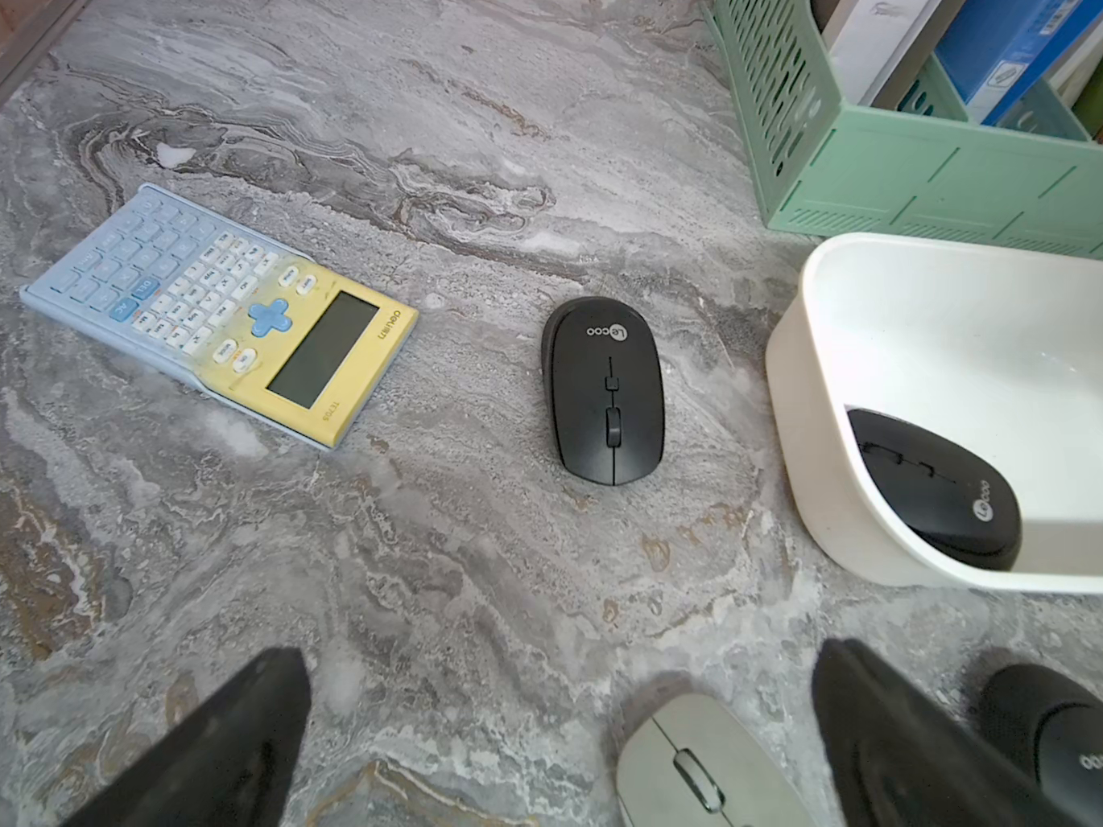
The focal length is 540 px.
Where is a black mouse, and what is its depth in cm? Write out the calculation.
Location: (598, 342)
Endpoints: (589, 297), (620, 483)
Apparent size = sqrt((620 - 589)^2 + (483 - 297)^2) = 189 px
True size: about 8.9 cm
Depth = focal length * true size / apparent size = 540 * 8.9 / 189 = 25.4 cm
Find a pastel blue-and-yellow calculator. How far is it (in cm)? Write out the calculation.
Location: (174, 285)
Endpoints: (83, 240), (376, 383)
Apparent size = sqrt((376 - 83)^2 + (383 - 240)^2) = 326 px
True size: about 16.0 cm
Depth = focal length * true size / apparent size = 540 * 16.0 / 326 = 26.5 cm
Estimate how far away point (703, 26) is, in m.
0.48
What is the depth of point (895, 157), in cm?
31.8
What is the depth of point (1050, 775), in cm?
20.4
